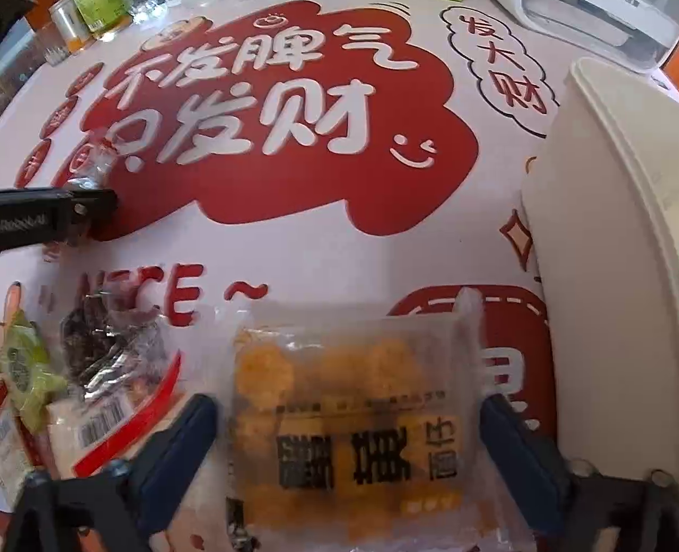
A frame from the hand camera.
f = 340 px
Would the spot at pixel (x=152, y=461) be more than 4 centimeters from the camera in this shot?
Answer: Yes
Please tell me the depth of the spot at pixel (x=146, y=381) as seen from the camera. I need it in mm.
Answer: About 119 millimeters
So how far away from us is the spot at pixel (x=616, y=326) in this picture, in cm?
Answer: About 8.1 centimeters
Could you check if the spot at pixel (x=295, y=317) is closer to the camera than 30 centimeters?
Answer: Yes
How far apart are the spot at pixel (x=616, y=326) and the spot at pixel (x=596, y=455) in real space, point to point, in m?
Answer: About 0.049 meters
